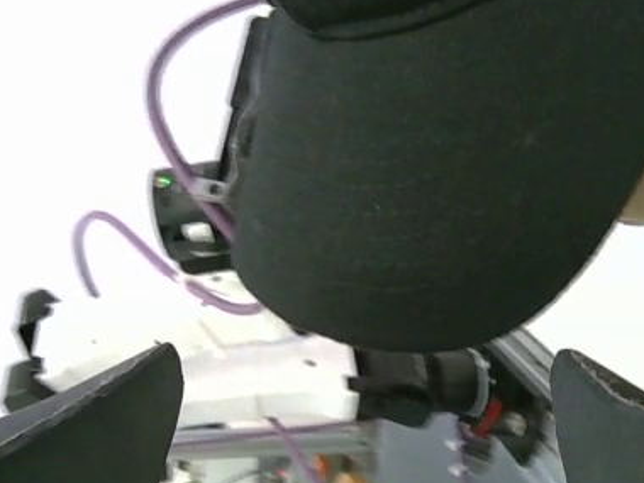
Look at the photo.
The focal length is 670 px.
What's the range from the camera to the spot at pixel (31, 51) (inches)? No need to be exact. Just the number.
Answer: 30
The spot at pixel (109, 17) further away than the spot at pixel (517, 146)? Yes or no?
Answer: Yes.
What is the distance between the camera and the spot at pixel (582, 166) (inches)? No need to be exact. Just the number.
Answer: 5
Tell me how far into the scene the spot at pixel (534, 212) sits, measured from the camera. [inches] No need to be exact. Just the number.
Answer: 5
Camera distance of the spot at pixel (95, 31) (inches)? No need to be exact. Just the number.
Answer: 30
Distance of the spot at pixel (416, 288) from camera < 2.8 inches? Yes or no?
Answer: No.
